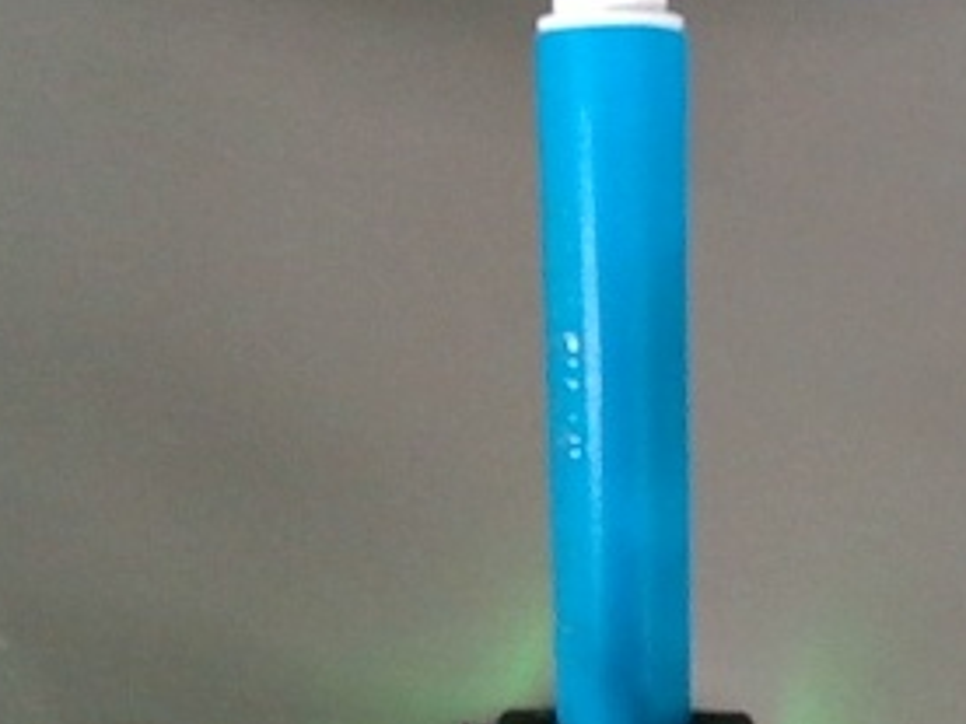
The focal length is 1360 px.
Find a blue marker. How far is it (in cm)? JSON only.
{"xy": [610, 40], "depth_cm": 13.4}
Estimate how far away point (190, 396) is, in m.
0.542
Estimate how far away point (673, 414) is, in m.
0.142
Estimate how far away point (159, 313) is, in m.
0.505
